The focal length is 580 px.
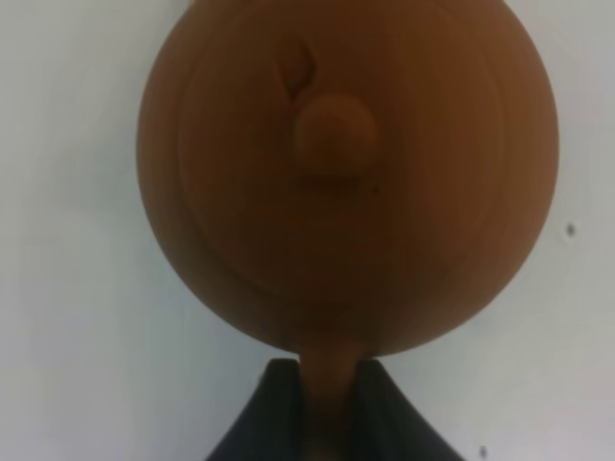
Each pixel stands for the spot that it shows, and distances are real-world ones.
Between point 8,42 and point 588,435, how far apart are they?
0.300 m

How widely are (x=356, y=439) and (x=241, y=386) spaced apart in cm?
15.4

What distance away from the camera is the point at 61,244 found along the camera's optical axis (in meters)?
0.265

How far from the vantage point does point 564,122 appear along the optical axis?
23.2cm

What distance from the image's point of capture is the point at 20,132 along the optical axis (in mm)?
268

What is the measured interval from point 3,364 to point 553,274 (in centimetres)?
24.3

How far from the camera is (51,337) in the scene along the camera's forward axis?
0.265m

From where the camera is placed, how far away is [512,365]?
0.768 ft

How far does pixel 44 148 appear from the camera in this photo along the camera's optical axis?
0.873ft

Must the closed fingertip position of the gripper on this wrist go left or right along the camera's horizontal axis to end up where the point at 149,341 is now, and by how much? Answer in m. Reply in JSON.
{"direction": "left", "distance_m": 0.075}

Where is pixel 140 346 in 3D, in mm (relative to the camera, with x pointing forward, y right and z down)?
(259, -76, 50)

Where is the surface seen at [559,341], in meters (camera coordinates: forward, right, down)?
(0.232, 0.097, 0.042)

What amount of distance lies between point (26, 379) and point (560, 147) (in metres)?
0.252

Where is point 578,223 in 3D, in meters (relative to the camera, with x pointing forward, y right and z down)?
(0.231, 0.105, -0.004)

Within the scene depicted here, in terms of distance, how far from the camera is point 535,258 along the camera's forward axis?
0.763 ft

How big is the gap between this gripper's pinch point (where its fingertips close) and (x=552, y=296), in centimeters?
14.2

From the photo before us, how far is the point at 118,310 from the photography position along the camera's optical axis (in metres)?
0.261

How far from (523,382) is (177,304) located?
148 millimetres

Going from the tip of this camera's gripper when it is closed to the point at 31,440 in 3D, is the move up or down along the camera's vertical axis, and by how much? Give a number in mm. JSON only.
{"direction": "down", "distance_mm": 64}

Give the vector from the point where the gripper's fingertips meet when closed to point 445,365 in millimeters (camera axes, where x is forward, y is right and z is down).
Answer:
(114, 50, 23)

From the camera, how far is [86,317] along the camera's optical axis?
0.863 ft
